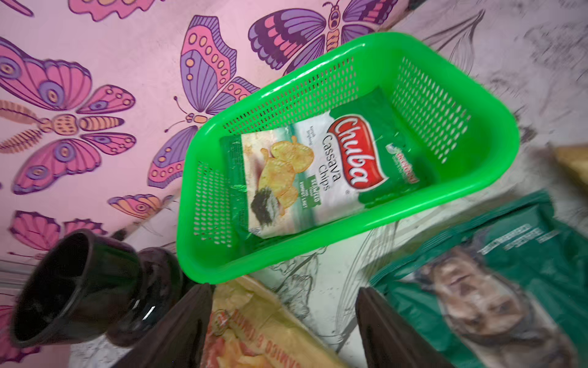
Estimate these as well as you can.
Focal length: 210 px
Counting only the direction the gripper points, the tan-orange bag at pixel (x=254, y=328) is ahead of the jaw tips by nine centimetres.
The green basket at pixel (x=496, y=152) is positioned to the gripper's right.
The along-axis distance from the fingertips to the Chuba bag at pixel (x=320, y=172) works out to twenty-one centimetres.
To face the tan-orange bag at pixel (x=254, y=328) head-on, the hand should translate four centimetres to the left and eighteen centimetres down.
